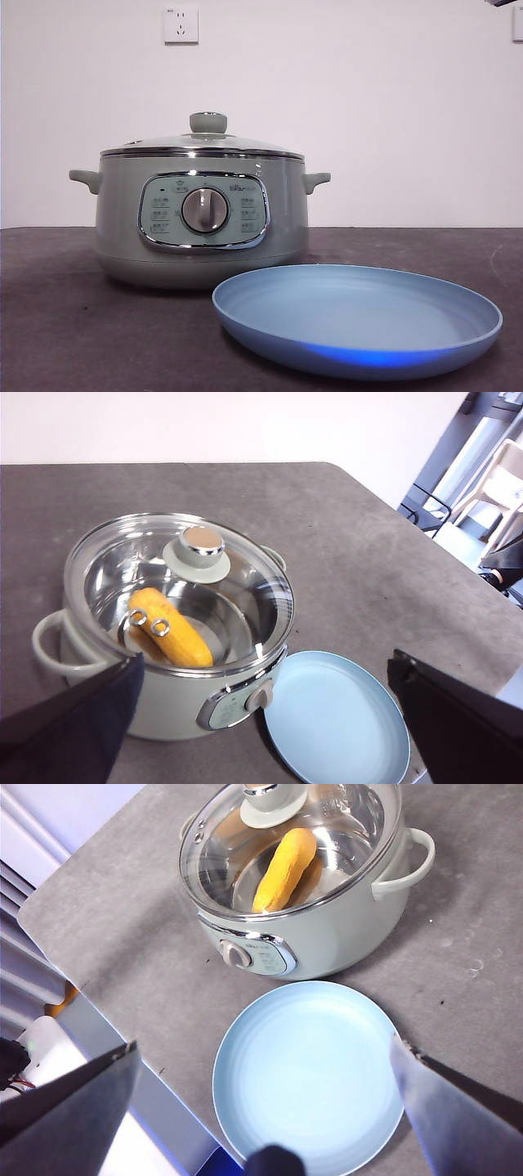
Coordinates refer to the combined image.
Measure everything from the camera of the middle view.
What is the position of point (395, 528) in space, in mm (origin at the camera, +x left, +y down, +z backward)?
(-342, -163, -999)

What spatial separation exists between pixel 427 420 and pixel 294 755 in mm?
1412

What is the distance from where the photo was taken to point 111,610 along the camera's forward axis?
17.04 inches

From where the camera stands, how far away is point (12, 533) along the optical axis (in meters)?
0.561

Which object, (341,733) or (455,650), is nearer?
(341,733)

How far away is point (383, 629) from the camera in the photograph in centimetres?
67.3

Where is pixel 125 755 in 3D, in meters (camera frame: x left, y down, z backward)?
(0.029, 0.035, -0.077)

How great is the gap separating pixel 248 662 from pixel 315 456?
38.19 inches

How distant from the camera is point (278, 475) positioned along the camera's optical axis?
1014 millimetres

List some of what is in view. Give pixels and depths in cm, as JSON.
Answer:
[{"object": "corn", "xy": [173, 630], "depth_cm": 40.0}, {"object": "steamer", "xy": [163, 702], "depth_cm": 9.5}]

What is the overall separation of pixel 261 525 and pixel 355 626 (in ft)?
0.992

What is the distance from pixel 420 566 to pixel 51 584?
762 millimetres

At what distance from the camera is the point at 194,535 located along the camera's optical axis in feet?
1.220

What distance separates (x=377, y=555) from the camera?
0.863m

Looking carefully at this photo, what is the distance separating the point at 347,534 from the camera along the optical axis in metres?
0.890

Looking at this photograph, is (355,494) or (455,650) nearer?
(455,650)

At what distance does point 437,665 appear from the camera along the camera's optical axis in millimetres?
647
